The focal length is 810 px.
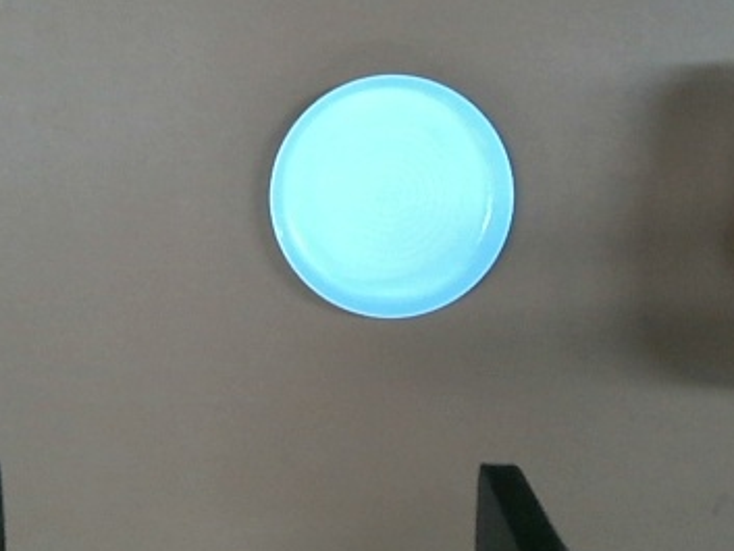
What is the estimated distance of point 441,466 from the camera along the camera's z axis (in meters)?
0.672

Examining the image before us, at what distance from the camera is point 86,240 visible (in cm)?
61.7

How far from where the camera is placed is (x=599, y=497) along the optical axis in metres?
0.689

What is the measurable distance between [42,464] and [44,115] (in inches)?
11.01

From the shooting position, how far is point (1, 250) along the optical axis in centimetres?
61.1

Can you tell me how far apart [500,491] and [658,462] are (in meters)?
0.595

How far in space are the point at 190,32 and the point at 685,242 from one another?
0.425m

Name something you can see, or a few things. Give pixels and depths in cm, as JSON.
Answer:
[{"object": "blue plate", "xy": [391, 196], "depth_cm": 63.1}]

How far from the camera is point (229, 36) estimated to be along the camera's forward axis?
0.606m

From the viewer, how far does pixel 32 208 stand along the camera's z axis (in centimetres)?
60.9

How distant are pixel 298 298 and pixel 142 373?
0.138 metres

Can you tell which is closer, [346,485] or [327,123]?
[327,123]

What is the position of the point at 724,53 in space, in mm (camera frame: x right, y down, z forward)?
(280, -176, 647)

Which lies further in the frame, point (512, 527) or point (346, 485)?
point (346, 485)

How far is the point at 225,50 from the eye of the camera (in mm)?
607

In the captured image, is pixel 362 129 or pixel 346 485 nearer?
pixel 362 129

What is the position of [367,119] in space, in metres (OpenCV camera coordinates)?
(-0.001, -0.121, 0.620)

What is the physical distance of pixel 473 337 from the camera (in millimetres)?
659
